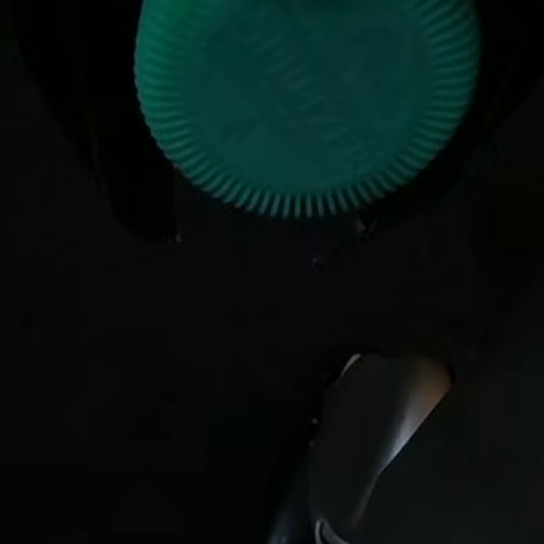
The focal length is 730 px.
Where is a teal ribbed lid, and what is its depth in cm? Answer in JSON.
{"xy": [308, 44], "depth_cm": 6.6}
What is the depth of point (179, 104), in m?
0.070
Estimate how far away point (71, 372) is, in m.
0.610
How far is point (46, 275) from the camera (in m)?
0.645
